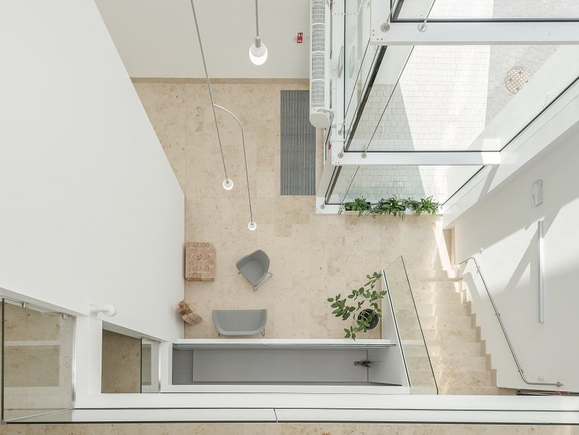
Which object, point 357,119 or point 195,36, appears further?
point 195,36

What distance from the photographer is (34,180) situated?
295cm

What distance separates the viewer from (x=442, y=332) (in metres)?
8.45

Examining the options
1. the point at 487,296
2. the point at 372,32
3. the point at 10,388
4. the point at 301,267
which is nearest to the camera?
the point at 10,388

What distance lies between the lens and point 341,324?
909 centimetres

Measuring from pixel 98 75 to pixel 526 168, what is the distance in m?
4.54

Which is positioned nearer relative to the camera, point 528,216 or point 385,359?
point 528,216

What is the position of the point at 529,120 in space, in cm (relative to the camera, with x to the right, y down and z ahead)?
(241, -97, 607)

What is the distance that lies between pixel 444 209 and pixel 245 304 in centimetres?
337

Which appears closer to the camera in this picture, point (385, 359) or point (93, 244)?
point (93, 244)

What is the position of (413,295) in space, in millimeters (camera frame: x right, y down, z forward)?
(1908, 1189, 9259)

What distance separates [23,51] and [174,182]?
5154 millimetres

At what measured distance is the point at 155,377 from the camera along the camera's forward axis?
21.4 ft

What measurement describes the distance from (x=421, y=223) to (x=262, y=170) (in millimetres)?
2625

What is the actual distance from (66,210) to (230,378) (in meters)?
5.67

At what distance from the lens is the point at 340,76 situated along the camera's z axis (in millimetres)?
5914

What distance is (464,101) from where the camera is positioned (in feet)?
17.0

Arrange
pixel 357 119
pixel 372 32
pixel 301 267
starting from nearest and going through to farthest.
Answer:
pixel 372 32 → pixel 357 119 → pixel 301 267

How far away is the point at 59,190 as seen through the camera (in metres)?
3.29

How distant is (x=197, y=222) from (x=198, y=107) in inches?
72.9

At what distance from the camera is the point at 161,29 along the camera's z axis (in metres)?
8.13

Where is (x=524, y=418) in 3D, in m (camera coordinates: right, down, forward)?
(0.95, 0.81, 2.43)

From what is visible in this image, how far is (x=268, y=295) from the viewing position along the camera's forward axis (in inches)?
361
